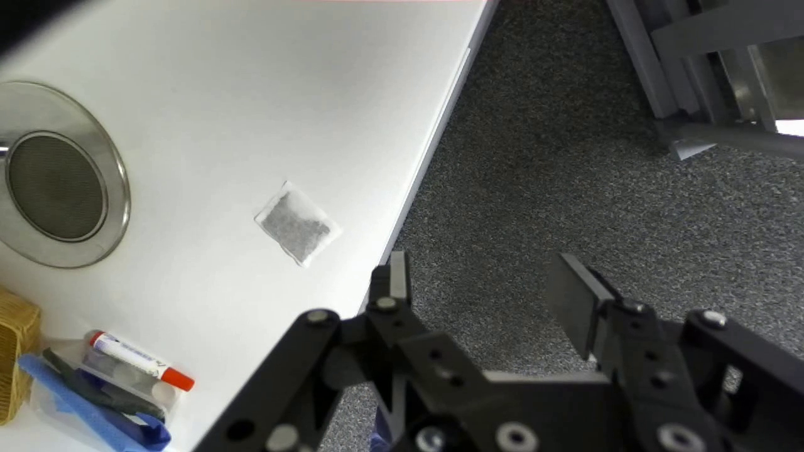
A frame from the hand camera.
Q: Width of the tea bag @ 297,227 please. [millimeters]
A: Approx. 77 millimeters
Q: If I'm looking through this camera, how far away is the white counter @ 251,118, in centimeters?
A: Approx. 47 centimeters
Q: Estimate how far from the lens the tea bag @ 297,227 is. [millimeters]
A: Approx. 495 millimeters
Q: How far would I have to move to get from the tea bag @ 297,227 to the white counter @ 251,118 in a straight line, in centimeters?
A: Approx. 12 centimeters
